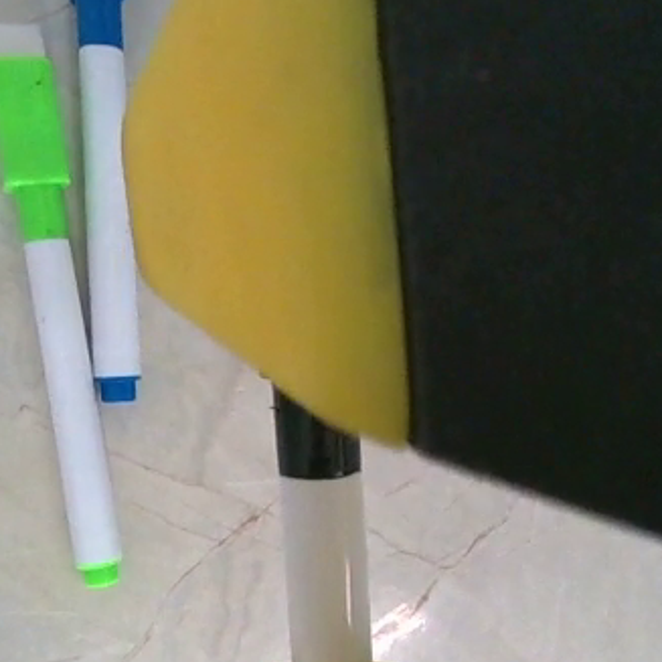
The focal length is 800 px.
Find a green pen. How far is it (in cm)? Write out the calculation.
Pixel: (17, 67)
Edges: (11, 25), (98, 585)
Apparent span = sqrt((98 - 11)^2 + (585 - 25)^2) = 567 px
Actual span ≈ 11.3 cm
Distance = focal length * actual span / apparent span = 800 * 11.3 / 567 = 15.9 cm
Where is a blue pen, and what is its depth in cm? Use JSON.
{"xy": [104, 118], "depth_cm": 16.2}
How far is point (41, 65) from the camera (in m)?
0.154
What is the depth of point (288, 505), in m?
0.087
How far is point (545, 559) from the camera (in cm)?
22.8
